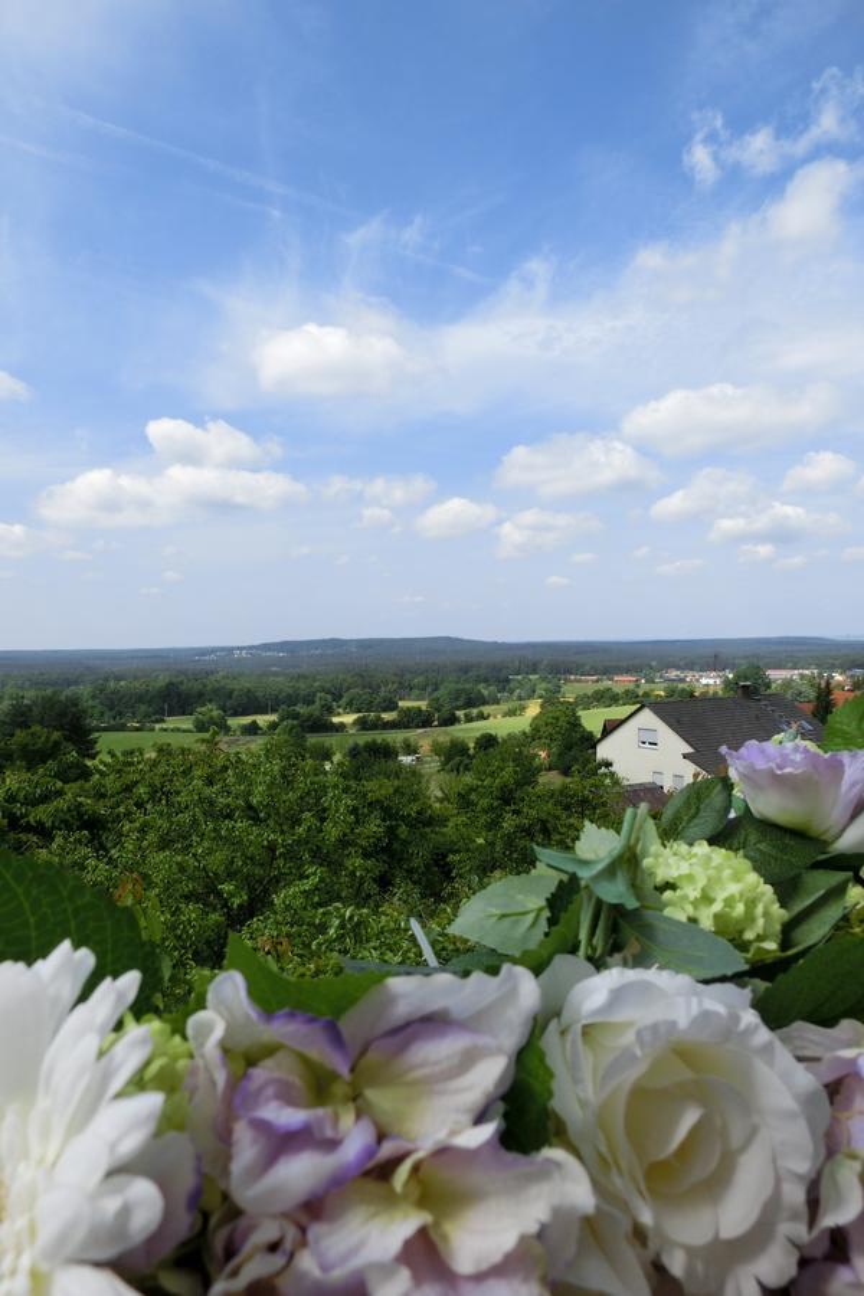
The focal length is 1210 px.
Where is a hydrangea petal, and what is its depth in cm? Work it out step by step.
Pixel: (428, 1079)
Edge pixels: (357, 1095), (509, 1062)
Size in pixels = sqrt((509 - 357)**2 + (1095 - 1062)**2) = 156 px
Real size ~ 4.5 cm
Depth = focal length * real size / size in pixels = 1210 * 4.5 / 156 = 34.9 cm
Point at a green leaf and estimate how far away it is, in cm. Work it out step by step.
Pixel: (295, 988)
Edge pixels: (226, 968), (360, 998)
Size in pixels = sqrt((360 - 226)**2 + (998 - 968)**2) = 137 px
Real size ~ 4.0 cm
Depth = focal length * real size / size in pixels = 1210 * 4.0 / 137 = 35.3 cm
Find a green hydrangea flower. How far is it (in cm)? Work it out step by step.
Pixel: (717, 894)
Edge pixels: (653, 850), (779, 938)
Size in pixels = sqrt((779 - 653)**2 + (938 - 850)**2) = 154 px
Real size ~ 4.6 cm
Depth = focal length * real size / size in pixels = 1210 * 4.6 / 154 = 36.1 cm
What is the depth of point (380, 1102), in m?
0.351
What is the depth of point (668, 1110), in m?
0.354
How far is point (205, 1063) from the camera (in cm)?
35.1
